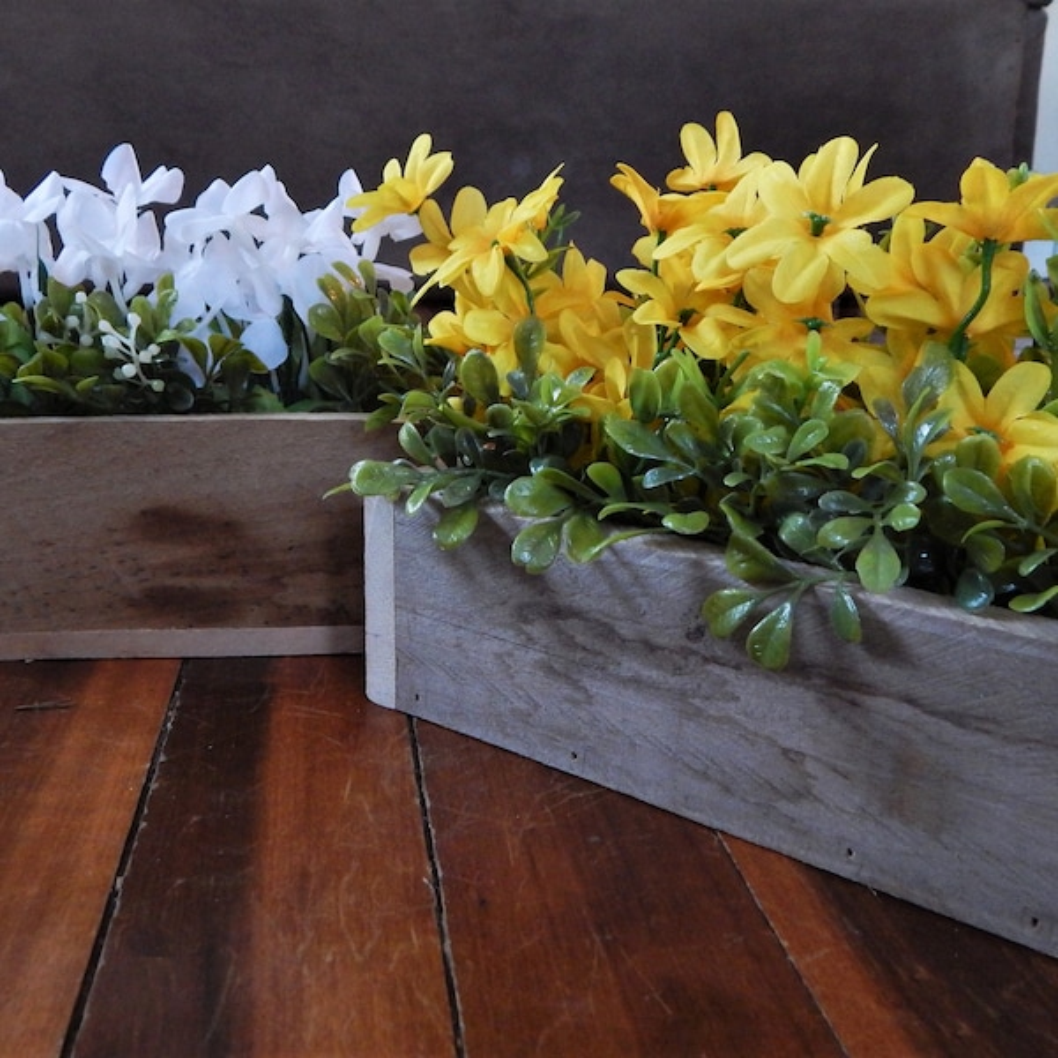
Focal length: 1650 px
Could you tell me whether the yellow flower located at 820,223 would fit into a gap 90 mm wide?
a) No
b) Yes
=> b) Yes
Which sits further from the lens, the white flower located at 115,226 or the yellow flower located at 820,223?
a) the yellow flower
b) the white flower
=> b) the white flower
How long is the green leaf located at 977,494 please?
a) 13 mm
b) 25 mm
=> b) 25 mm
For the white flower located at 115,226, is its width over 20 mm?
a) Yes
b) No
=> a) Yes
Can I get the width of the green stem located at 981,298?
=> 3 mm
